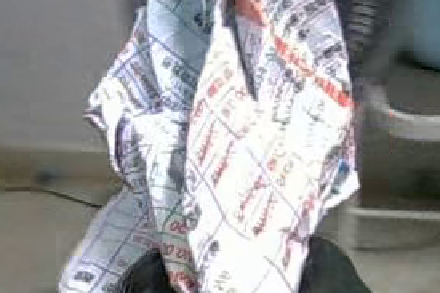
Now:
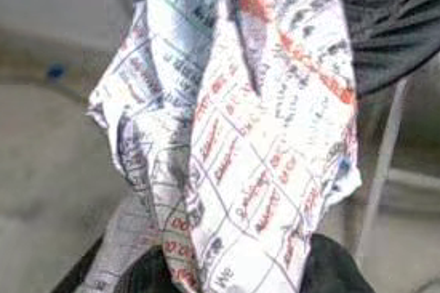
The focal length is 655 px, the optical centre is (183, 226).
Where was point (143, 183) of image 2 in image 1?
on the gripper
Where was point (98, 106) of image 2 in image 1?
on the gripper
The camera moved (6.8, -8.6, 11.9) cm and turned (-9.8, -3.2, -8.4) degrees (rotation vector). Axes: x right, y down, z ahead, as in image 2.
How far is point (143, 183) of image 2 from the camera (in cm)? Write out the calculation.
Match in image 1: it moves with the camera, so can't triangulate
Depth ~ 7.2 cm
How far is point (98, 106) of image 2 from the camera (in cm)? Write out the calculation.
Match in image 1: it moves with the camera, so can't triangulate
Depth ~ 8.4 cm
